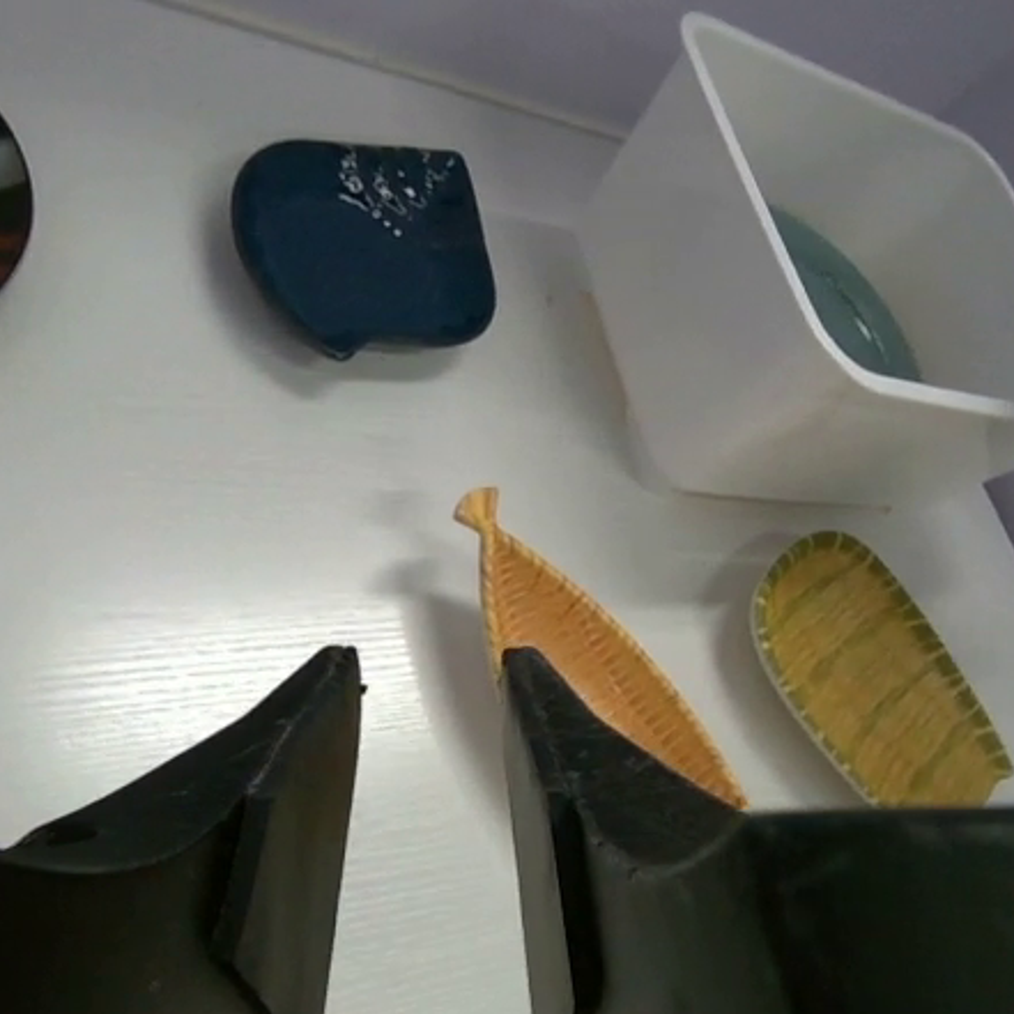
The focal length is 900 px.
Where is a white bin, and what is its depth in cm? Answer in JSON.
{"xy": [748, 403], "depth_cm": 49.4}
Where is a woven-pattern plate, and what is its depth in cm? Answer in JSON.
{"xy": [851, 654], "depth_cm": 59.7}
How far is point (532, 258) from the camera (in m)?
0.626
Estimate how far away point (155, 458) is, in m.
0.422
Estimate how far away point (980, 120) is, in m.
0.820
